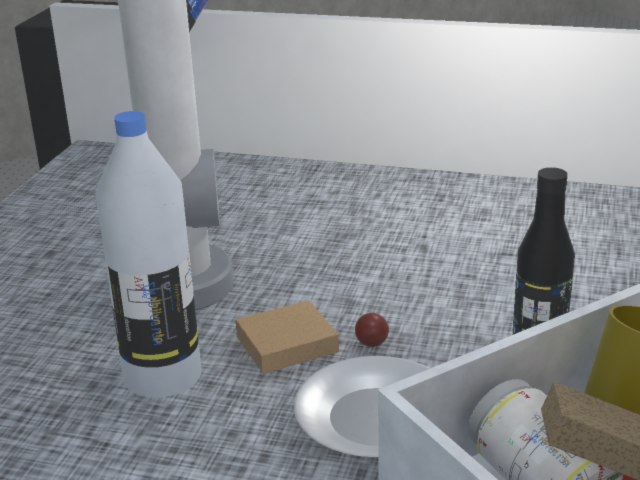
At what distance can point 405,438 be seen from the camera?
2.987ft

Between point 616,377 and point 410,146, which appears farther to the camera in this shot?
point 410,146

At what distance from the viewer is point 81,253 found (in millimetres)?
1427

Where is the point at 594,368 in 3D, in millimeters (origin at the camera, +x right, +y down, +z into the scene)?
(258, 121, 972)

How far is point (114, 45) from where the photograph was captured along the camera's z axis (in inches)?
66.32

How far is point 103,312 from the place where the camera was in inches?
50.75

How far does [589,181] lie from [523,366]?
63.6 cm

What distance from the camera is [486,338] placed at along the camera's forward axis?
1.210m

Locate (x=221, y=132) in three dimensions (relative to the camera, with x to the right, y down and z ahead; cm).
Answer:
(-16.3, -17.8, 170.6)

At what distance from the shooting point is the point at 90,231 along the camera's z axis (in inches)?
58.44

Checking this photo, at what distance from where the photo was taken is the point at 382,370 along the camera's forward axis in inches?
44.78

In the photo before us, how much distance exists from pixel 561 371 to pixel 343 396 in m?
0.232

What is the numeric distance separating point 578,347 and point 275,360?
33.4 cm

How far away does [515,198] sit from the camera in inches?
60.35

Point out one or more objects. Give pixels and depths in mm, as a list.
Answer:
- ball [371, 329]: 1178 mm
- box [286, 336]: 1182 mm

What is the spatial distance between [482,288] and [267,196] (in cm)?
40.5

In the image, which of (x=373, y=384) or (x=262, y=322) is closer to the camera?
(x=373, y=384)

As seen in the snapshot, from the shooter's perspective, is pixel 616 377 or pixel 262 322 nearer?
pixel 616 377
